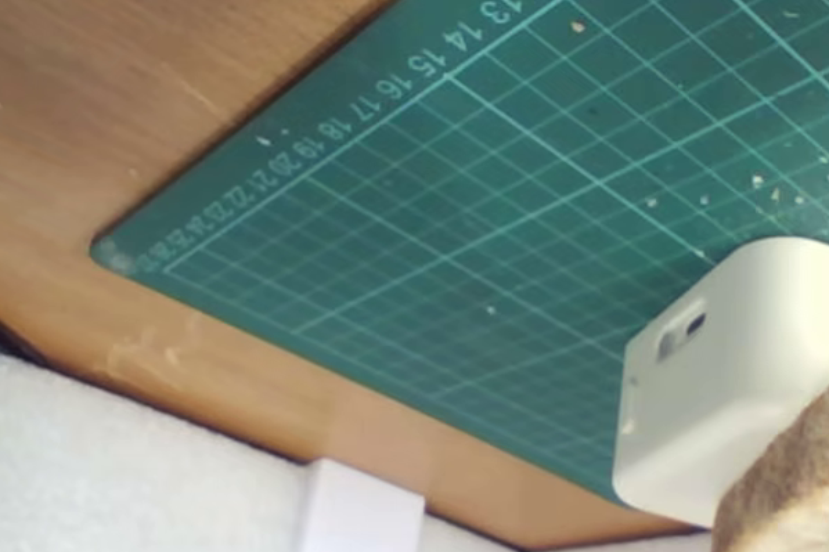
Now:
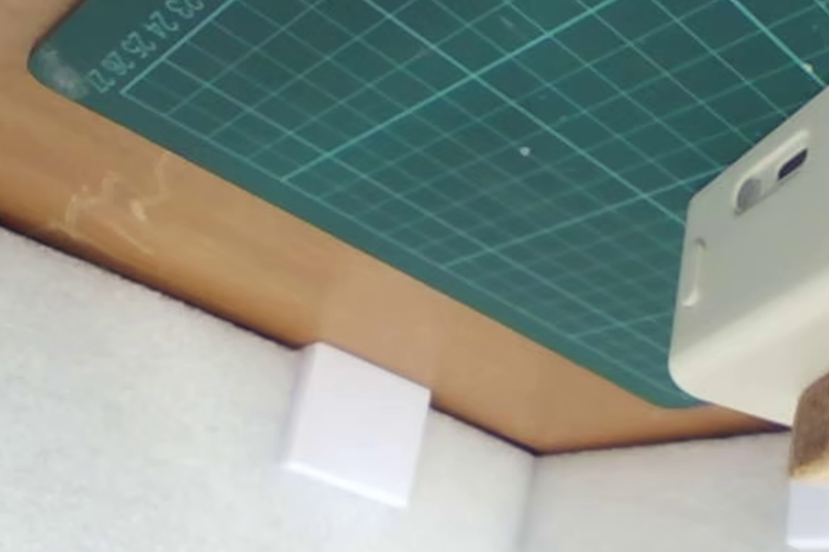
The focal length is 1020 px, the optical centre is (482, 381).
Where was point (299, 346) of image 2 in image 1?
[307, 462]
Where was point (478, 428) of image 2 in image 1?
[469, 530]
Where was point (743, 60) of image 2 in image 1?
[651, 248]
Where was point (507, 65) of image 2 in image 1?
[470, 251]
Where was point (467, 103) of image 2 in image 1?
[441, 276]
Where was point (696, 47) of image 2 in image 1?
[614, 239]
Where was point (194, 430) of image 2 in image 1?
[216, 542]
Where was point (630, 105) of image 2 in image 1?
[569, 278]
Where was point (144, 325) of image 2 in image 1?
[173, 451]
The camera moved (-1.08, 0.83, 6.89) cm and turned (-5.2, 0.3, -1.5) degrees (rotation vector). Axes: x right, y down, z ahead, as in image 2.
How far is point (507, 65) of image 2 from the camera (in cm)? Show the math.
Same point in image 1: (470, 251)
Lens distortion: small
With the camera's turn undone = (470, 251) rotated by (5.2, -0.3, 1.5) degrees = (469, 155)
Shift in y = 155 - 65 = 90 px
Pixels from centre = 155 - 381 = -226 px
Depth = (focal length * move down - pixels from centre * move ahead) / shift = (1020 * 0.83 - (-226) * 6.89) / 90 = (846.6 - (-1557.14)) / 90 = 2403.74 / 90 = 26.7 cm
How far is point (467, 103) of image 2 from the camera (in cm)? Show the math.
Same point in image 1: (441, 276)
Lens distortion: small
With the camera's turn undone = (441, 276) rotated by (5.2, -0.3, 1.5) degrees = (439, 180)
Shift in y = 180 - 103 = 77 px
Pixels from centre = 180 - 381 = -201 px
Depth = (focal length * move down - pixels from centre * move ahead) / shift = (1020 * 0.83 - (-201) * 6.89) / 77 = (846.6 - (-1384.89)) / 77 = 2231.49 / 77 = 29.0 cm
